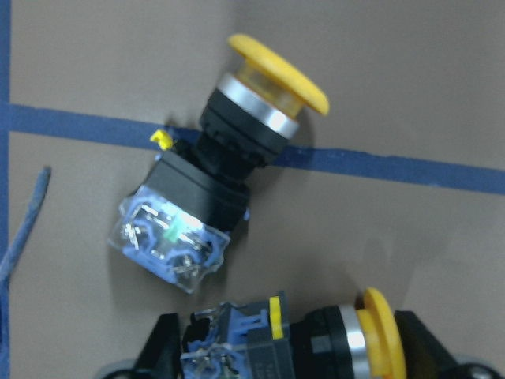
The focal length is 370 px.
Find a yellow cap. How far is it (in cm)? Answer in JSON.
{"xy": [262, 61], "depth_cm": 10.2}
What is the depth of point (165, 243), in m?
0.119
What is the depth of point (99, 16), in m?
0.130
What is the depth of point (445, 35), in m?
0.137
